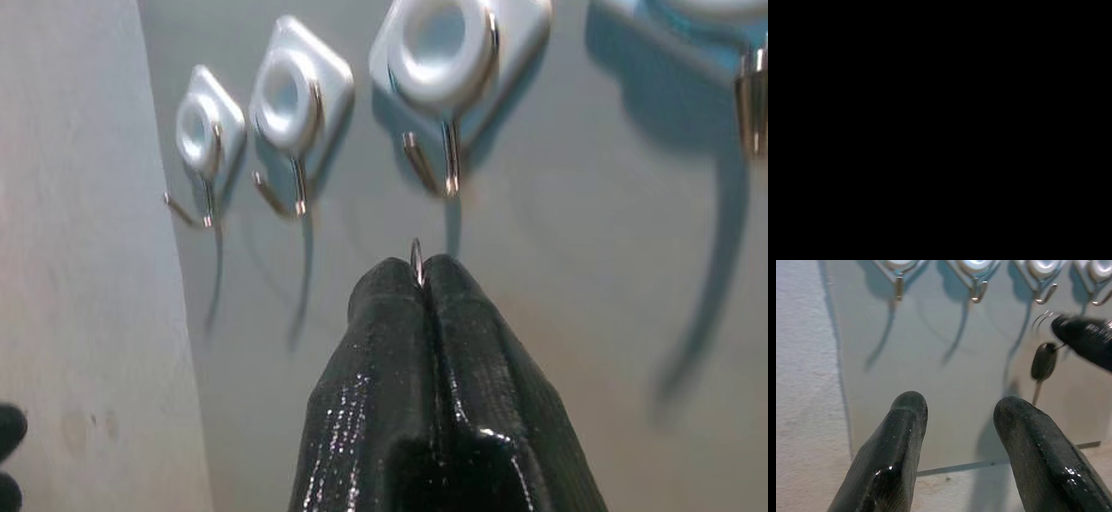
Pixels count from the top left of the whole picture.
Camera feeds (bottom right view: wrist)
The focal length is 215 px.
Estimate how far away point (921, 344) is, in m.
0.190
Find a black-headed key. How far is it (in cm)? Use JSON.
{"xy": [1043, 362], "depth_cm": 18.2}
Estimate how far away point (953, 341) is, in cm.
19.7
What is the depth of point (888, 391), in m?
0.195
